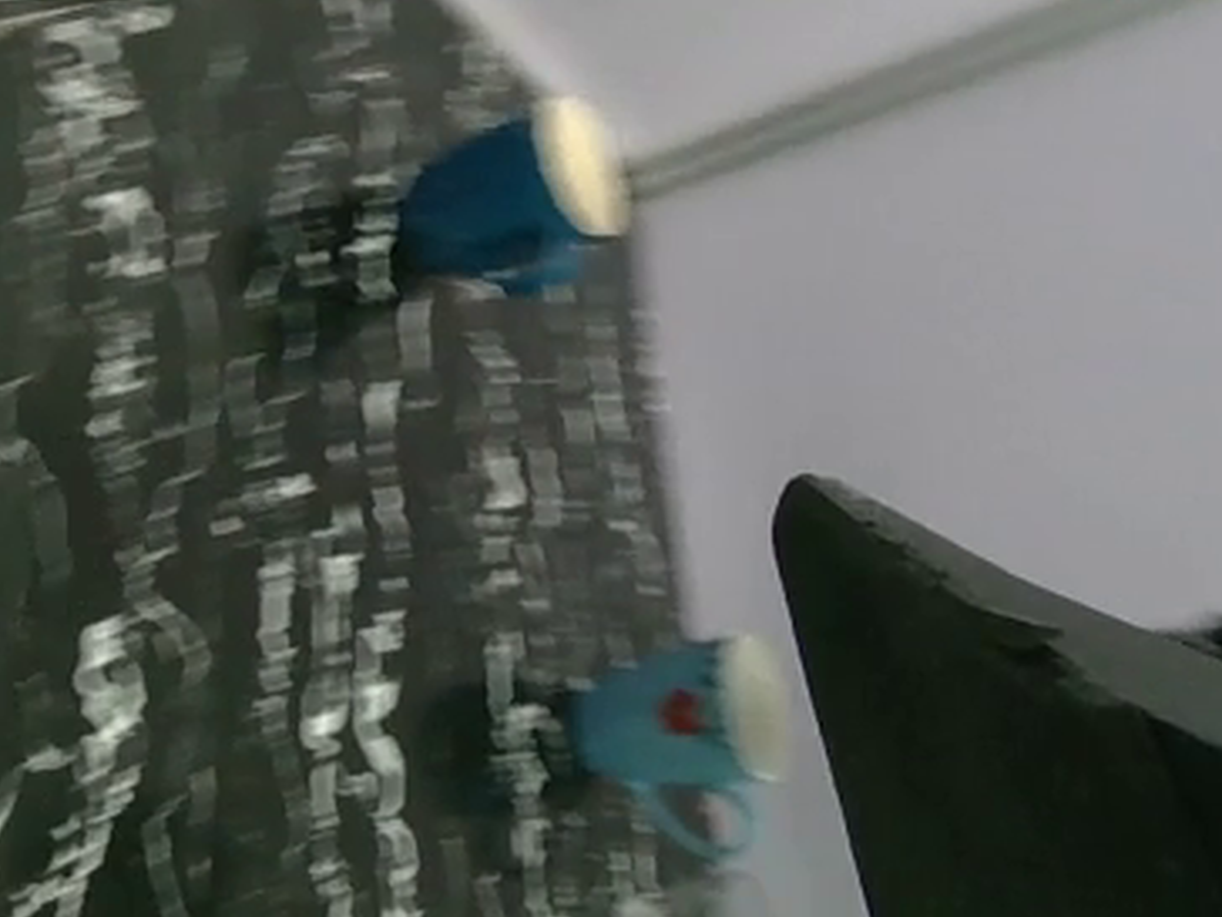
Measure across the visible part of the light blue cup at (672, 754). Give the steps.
Actual span ≈ 11.4 cm
Edge pixels: (587, 764), (784, 741)
Span in the image = √((784 - 587)² + (764 - 741)²) = 198 px
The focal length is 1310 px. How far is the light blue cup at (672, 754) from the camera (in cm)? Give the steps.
Distance = focal length · actual span / span in the image = 1310 · 11.4 / 198 = 75.4 cm
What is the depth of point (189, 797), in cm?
50.5
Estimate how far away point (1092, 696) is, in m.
0.086
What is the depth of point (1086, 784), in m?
0.085
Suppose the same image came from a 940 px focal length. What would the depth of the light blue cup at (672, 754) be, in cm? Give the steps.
Distance = focal length · actual span / span in the image = 940 · 11.4 / 198 = 54.1 cm
